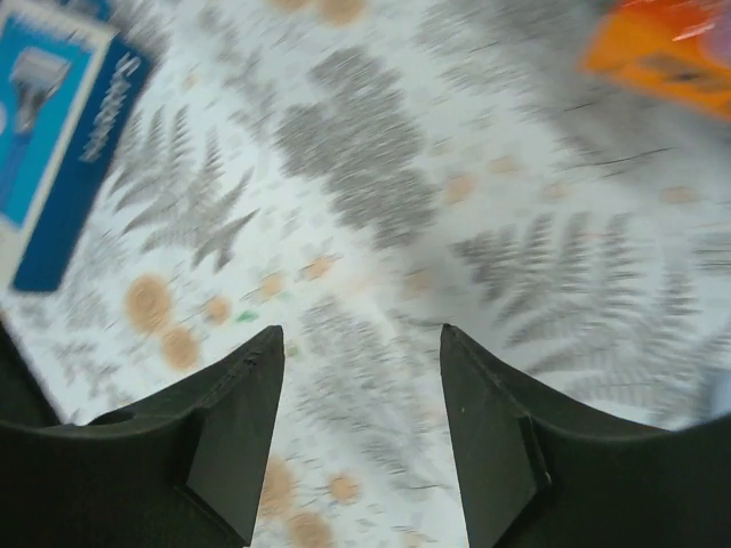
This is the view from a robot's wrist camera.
[request] L/R offset to the floral cloth at pixel column 354, row 174 from the tips (mm)?
[reply] Left by 6 millimetres.
[request] How much do the fingers need to go left or right to get in line with the orange packet at pixel column 666, row 48 (mm)?
[reply] Right by 109 millimetres.
[request] Along the direction of approach, how far does the orange packet at pixel column 666, row 48 lie ahead of the tips (mm)?
[reply] ~86 millimetres.
[request] Along the tool's pointing axis, how far past the tip is the blue box at pixel column 72, row 79 (mm)?
[reply] ~208 millimetres.
[request] Along the tool's pointing axis, how far past the tip is the floral cloth at pixel column 354, row 174 (mm)?
[reply] ~144 millimetres.
